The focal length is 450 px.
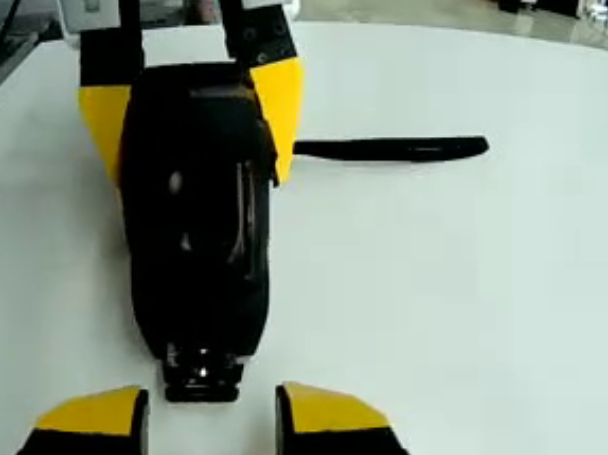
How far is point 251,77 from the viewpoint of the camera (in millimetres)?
158

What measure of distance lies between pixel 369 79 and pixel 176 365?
285mm

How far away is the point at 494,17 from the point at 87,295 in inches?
172.17

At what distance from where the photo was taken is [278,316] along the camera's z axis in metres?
0.175

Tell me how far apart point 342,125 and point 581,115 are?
24.3 cm

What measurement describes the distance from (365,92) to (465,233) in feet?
0.516

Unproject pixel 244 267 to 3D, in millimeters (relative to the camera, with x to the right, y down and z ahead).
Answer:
(-17, 12, 131)

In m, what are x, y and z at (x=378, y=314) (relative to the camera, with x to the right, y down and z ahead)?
(0.031, 0.036, 0.180)

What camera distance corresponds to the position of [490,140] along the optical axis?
0.293 metres

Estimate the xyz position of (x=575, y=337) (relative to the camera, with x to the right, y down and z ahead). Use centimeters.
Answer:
(12.6, 5.3, 17.4)

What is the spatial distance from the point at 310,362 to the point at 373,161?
0.138 meters

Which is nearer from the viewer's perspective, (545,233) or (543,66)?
(545,233)

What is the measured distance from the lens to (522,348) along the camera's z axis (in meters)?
0.171

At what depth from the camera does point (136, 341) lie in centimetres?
15.8

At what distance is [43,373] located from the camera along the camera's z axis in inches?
5.51

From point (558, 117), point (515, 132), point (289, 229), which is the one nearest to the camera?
point (289, 229)

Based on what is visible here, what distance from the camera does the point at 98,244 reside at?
192 millimetres

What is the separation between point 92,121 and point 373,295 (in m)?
0.134

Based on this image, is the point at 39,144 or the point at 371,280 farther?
the point at 39,144

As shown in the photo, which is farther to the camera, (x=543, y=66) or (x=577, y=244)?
(x=543, y=66)

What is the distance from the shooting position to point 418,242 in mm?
214

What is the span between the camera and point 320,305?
18.1cm

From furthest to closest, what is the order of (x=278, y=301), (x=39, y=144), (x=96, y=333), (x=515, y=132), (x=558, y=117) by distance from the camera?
1. (x=558, y=117)
2. (x=515, y=132)
3. (x=39, y=144)
4. (x=278, y=301)
5. (x=96, y=333)
